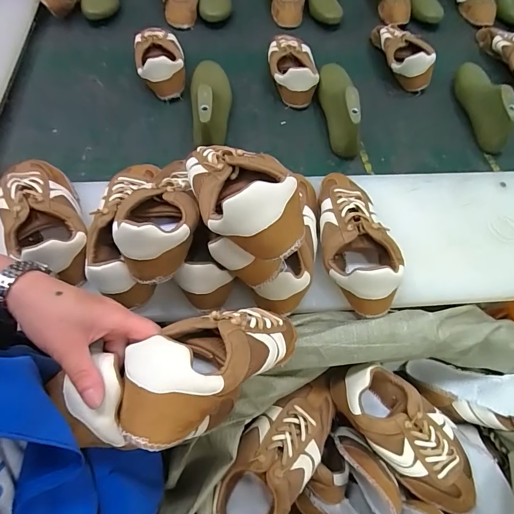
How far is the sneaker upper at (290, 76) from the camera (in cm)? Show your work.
Edge pixels: (281, 34), (306, 107)
Actual size ~ 17.5 cm
Apparent size = sqrt((306 - 281)**2 + (107 - 34)**2) = 77 px
Focal length ~ 360 px
Depth = focal length * actual size / apparent size = 360 * 17.5 / 77 = 81.8 cm
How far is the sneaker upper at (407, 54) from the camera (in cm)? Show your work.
Edge pixels: (380, 25), (423, 89)
Actual size ~ 18.9 cm
Apparent size = sqrt((423 - 380)**2 + (89 - 25)**2) = 77 px
Depth = focal length * actual size / apparent size = 360 * 18.9 / 77 = 88.4 cm
